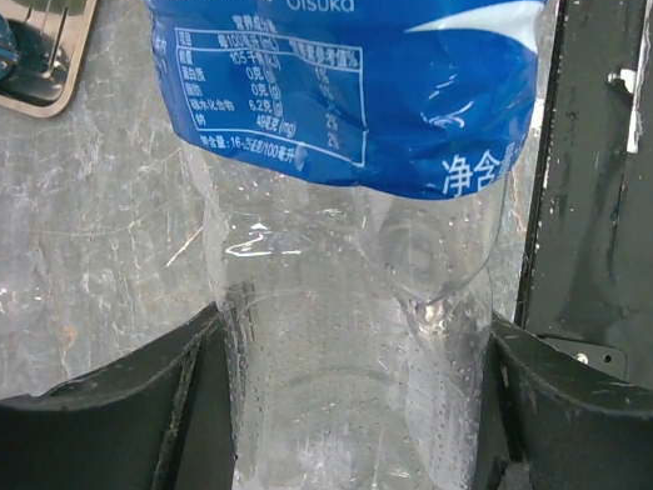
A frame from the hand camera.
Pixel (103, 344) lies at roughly 20 in from the camera.
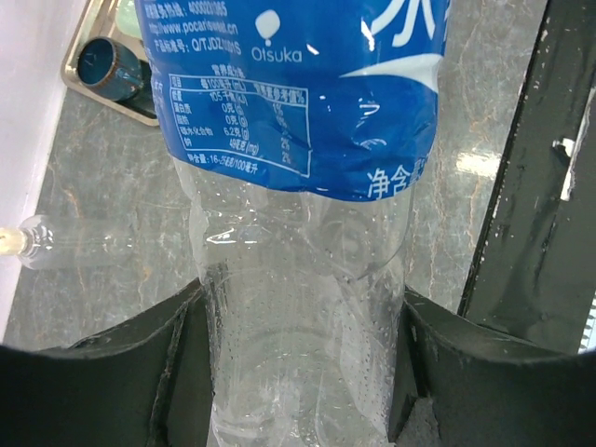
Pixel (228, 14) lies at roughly 2 in from the camera.
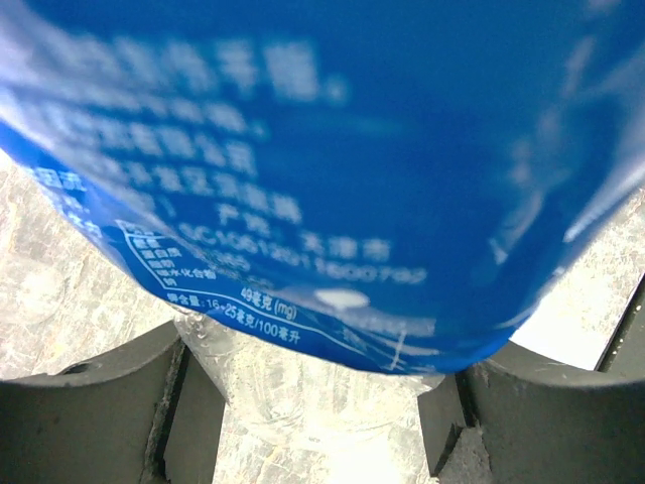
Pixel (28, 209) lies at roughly 20 in from the camera.
